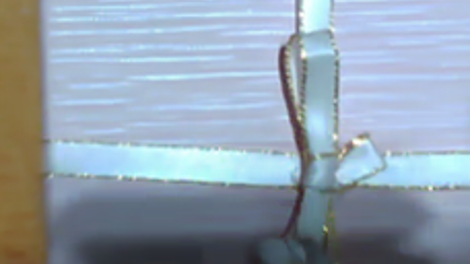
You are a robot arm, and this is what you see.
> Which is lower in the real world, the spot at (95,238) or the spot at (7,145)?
spot at (7,145)
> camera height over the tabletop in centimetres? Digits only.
27.4
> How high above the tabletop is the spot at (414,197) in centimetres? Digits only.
3.3
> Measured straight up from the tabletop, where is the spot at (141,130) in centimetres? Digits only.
3.3
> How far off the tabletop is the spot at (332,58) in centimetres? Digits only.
3.8
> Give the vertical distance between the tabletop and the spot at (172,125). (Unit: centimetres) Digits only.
3.4
